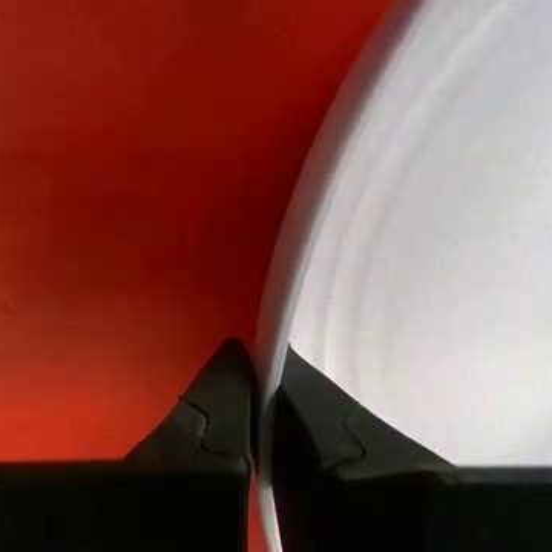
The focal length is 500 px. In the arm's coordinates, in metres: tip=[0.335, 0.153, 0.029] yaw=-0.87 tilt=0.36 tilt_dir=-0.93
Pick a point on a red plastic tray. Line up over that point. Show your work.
Red plastic tray: at (6, 189)
Where the gripper would land: (213, 311)
Gap right in the image ≈ -0.049 m
Gap up in the image ≈ 0.037 m
Image right, in the arm's axes = (cos(yaw), sin(yaw)) = (cos(-0.87), sin(-0.87)) = (0.645, -0.764)
Image up, in the arm's axes = (-sin(yaw), cos(yaw)) = (0.764, 0.645)
Move = gap right × image right + gap up × image up = -0.049 × (0.645, -0.764) + 0.037 × (0.764, 0.645) = (-0.003, 0.061) m
New position = tip + move = (0.335, 0.153) + (-0.003, 0.061) = (0.332, 0.214) m
Distance to move = √((-0.003)² + 0.061²) = 0.061 m
Lined up before the move (within 0.02 m)? 0.061 ≥ 0.02, so no
